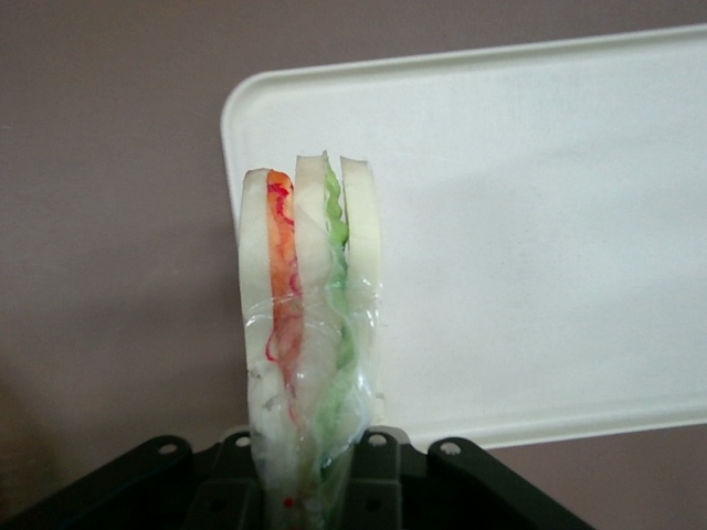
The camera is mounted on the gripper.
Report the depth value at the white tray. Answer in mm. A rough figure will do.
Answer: 292 millimeters.
